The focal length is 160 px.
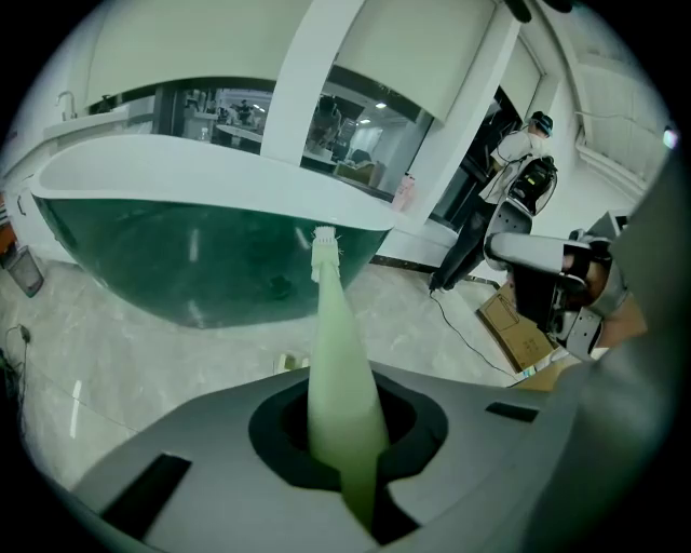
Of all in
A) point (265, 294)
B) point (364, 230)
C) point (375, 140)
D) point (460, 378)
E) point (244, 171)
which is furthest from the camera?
point (375, 140)

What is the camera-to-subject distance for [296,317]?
0.671m

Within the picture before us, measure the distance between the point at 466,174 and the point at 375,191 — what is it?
3.477ft

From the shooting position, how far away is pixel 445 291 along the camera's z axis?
4.510ft

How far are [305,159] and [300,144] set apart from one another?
38.5cm

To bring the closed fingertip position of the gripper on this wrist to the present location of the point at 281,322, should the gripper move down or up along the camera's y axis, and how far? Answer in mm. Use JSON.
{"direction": "down", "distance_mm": 142}

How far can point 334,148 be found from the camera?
95.3 cm

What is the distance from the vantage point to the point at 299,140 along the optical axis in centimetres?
61.9

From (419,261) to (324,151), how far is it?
1.142 m

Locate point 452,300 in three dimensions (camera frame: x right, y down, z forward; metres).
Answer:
(0.972, 0.206, 1.318)

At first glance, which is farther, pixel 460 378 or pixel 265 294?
pixel 460 378

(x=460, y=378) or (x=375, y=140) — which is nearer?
(x=460, y=378)

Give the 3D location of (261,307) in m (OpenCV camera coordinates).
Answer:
(-0.280, 0.098, 0.510)

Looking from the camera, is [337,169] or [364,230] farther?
[337,169]

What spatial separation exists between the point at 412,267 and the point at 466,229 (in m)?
0.535

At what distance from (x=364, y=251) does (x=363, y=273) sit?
0.669 metres

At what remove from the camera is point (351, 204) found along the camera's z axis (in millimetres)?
716

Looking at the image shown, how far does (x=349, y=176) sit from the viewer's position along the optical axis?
1126 millimetres

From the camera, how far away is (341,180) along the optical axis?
106.3 centimetres

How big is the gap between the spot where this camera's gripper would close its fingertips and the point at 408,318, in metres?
0.961

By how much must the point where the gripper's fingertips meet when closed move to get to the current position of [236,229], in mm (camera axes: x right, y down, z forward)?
(-206, -142, 151)

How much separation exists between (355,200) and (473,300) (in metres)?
1.649

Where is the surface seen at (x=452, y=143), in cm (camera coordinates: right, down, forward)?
(66.0, -83.1, 72.5)

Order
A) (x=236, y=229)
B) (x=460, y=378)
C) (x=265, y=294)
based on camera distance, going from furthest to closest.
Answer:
(x=460, y=378) > (x=265, y=294) > (x=236, y=229)

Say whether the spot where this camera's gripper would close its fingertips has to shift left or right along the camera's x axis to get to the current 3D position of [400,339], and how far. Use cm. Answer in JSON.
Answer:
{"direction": "right", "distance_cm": 28.7}

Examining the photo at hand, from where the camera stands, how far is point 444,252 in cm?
132.2

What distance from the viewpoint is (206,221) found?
8.86 inches
